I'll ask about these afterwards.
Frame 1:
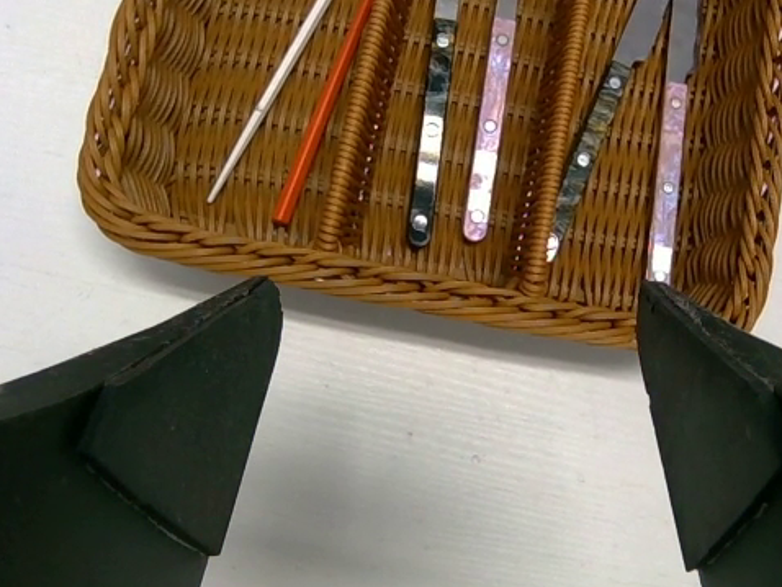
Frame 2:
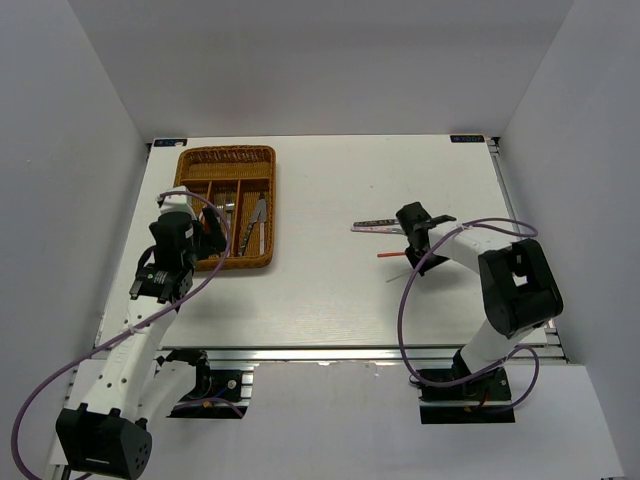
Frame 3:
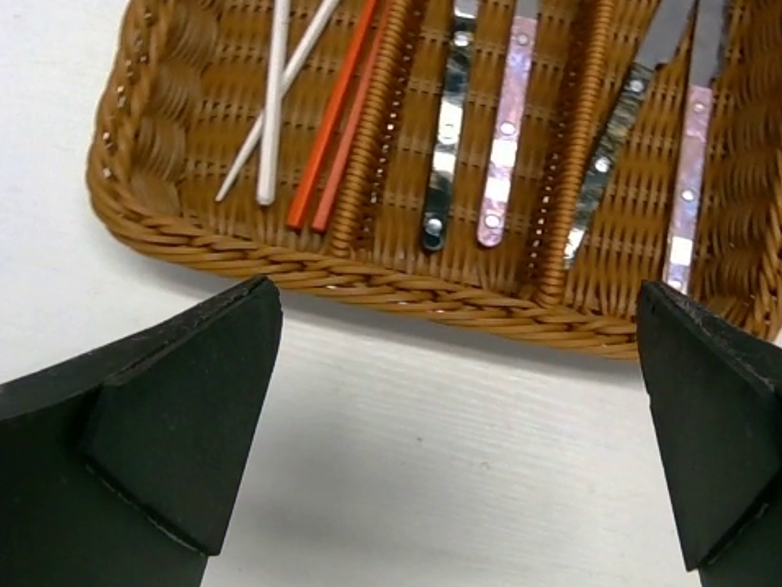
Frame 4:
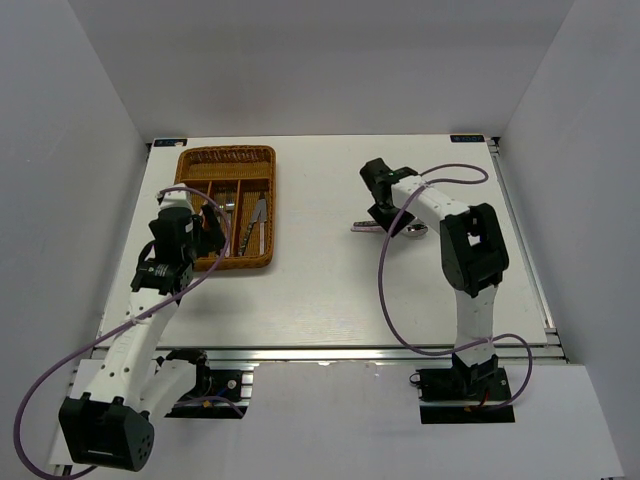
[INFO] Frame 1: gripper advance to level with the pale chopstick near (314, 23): 20.0 cm.
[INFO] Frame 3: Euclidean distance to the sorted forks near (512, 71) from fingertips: 19.3 cm.
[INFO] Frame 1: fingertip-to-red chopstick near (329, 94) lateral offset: Left: 7.0 cm.
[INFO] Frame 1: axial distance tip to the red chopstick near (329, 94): 16.8 cm.
